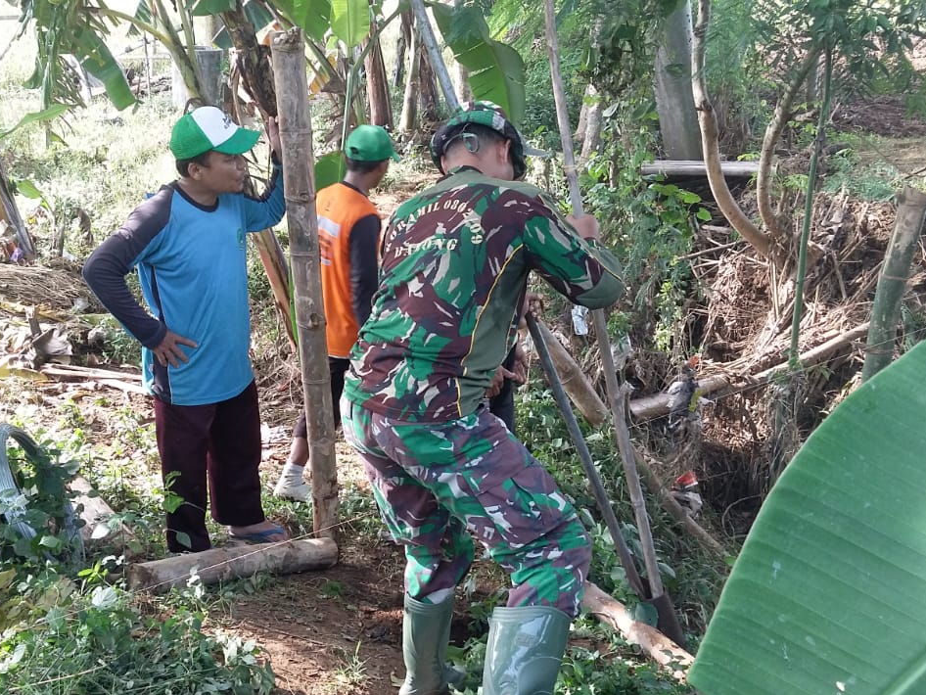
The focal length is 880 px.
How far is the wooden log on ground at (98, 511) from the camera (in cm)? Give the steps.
Edges: (69, 483), (125, 545)
Physical span ≈ 33.9 cm
Span in pixels = √((125 - 69)² + (545 - 483)²) = 84 px
Distance = focal length · physical span / span in pixels = 880 · 33.9 / 84 = 355.1 cm
